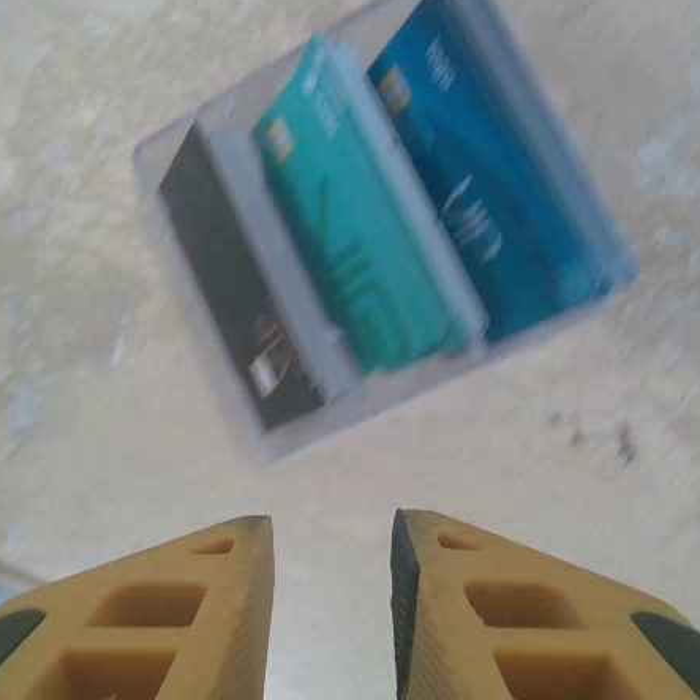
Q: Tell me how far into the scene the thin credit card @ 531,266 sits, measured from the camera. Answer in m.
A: 0.156 m
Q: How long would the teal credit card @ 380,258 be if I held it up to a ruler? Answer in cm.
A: 8.7 cm
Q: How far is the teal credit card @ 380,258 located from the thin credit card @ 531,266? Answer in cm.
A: 4.0 cm
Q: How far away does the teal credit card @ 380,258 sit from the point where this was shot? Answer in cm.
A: 17.0 cm
